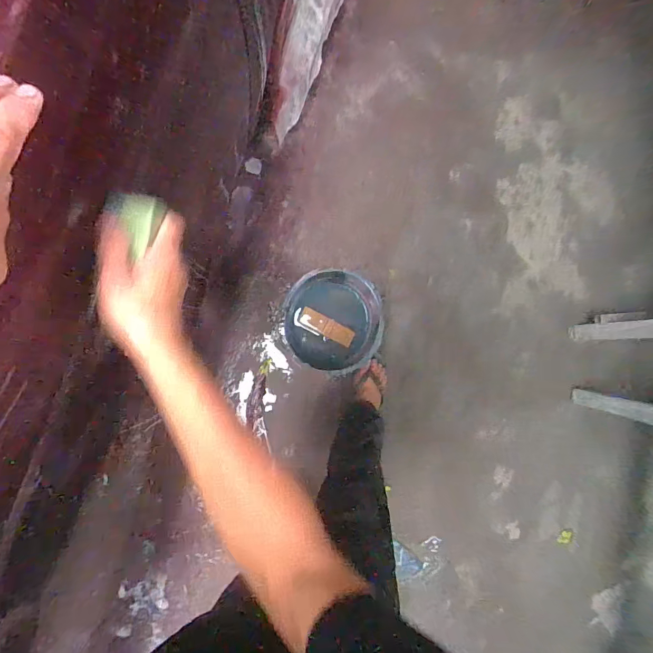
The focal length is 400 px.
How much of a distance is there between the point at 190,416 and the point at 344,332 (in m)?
0.732

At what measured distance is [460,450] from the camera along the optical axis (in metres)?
1.225

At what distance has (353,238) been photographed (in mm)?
1240

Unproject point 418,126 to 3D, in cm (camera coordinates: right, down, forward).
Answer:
(28.7, -62.3, 125.0)

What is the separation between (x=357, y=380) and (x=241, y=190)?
2.150ft

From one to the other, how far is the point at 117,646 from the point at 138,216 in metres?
1.266

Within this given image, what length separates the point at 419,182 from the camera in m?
1.276

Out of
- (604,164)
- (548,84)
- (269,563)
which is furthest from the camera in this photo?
(548,84)

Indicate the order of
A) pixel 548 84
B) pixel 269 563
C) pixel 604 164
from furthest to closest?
pixel 548 84 → pixel 604 164 → pixel 269 563

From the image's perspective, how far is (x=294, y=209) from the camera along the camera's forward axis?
1197 mm

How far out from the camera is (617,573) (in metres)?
1.028

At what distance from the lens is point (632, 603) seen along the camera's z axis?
3.367 feet

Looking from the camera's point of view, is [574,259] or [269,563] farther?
[574,259]

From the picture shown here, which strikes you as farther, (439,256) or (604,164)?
(439,256)

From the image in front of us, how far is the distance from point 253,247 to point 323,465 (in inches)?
26.06

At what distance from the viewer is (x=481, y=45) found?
120.5 cm

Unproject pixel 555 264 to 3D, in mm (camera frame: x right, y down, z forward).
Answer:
(692, -187, 1213)

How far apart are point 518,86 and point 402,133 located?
0.352 metres

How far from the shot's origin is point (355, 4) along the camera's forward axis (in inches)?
46.11

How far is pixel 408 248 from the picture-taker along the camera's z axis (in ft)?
4.252

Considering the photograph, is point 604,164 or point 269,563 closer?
point 269,563

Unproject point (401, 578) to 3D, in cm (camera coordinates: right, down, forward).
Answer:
(21.1, 71.1, 113.3)

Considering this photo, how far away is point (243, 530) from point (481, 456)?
0.987 metres
